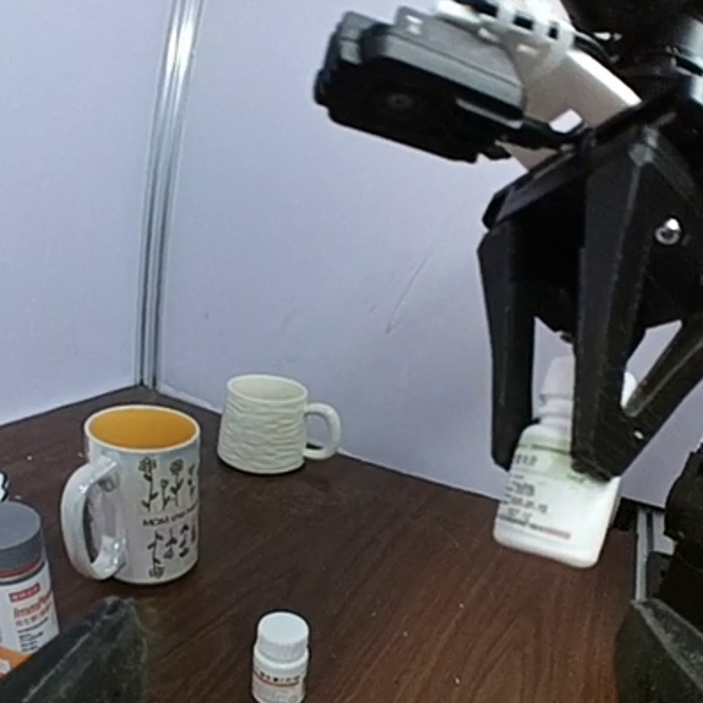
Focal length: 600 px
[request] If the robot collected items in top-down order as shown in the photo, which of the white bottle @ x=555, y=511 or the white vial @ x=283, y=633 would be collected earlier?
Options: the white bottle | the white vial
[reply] the white bottle
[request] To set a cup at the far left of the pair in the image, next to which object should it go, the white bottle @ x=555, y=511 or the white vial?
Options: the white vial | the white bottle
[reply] the white vial
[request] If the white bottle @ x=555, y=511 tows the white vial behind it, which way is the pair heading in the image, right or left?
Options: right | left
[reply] right
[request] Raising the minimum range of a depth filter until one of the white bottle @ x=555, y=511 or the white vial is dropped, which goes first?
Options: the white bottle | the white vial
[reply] the white bottle
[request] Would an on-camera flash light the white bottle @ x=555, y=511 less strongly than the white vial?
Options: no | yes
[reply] no
